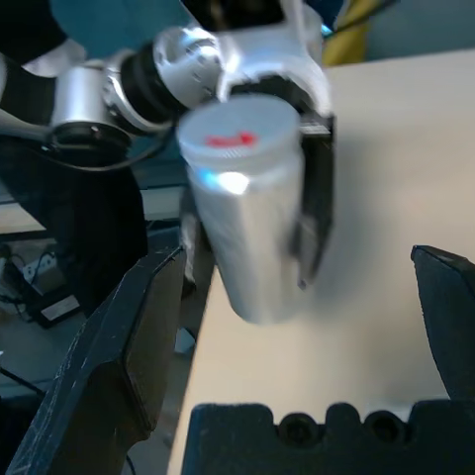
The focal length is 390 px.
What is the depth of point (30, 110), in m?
0.310
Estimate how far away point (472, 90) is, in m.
0.570
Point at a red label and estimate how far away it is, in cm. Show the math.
Pixel: (246, 139)
Opposite edges: (206, 141), (256, 138)
Size in the image = √((256 - 206)² + (141 - 138)²) = 50 px
Physical size ≈ 2.2 cm
Distance = focal length × physical size / size in the image = 390 × 2.2 / 50 = 17.2 cm
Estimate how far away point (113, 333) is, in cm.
8.2
